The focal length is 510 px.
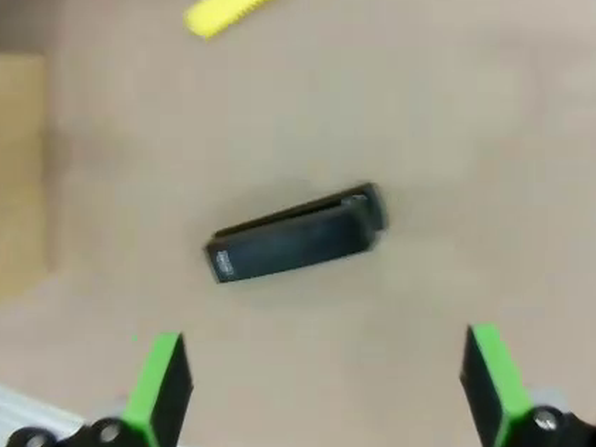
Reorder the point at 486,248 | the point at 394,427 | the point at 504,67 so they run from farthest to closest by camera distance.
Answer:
the point at 394,427 → the point at 486,248 → the point at 504,67

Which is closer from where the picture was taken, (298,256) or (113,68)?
(298,256)

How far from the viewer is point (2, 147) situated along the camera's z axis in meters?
0.321

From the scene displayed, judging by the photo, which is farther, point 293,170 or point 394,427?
point 394,427

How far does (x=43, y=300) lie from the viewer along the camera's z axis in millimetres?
410

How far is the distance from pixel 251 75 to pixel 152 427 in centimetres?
27.1

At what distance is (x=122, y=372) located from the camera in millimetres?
413

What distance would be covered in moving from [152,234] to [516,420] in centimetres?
32.1

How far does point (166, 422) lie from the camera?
11.3 cm

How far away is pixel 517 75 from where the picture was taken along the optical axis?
0.998ft

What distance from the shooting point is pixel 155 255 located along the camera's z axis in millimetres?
378

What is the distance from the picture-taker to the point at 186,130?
350 millimetres

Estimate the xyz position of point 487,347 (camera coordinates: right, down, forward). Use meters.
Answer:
(0.047, 0.031, 0.119)

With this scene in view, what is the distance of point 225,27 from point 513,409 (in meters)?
0.303

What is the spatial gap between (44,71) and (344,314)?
0.294 meters

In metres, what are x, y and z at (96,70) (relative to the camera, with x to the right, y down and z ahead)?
(-0.151, -0.112, 0.350)

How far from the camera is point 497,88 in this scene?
0.308 m

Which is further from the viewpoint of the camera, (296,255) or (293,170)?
(293,170)

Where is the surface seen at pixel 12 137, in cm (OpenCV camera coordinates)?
(-20.8, -5.9, 32.9)

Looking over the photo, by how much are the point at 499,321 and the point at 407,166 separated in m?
0.133

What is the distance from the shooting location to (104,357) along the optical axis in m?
0.412

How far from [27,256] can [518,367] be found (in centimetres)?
38.9

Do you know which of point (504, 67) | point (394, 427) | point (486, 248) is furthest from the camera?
point (394, 427)
